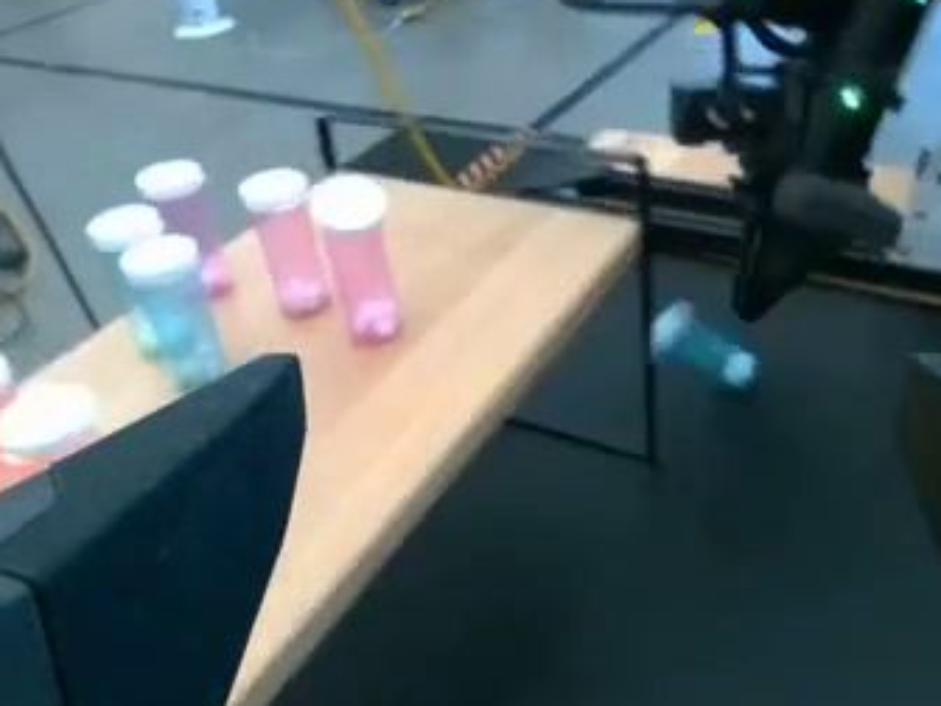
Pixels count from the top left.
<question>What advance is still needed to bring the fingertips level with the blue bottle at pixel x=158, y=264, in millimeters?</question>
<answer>216</answer>
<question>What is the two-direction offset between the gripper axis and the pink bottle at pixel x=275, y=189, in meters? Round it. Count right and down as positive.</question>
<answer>-0.11, 0.05</answer>
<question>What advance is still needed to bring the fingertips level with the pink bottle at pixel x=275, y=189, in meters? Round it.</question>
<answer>0.27</answer>
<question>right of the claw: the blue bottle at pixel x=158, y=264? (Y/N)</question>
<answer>N</answer>
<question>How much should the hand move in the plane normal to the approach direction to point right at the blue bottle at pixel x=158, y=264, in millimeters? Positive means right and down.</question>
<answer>-146, 64</answer>
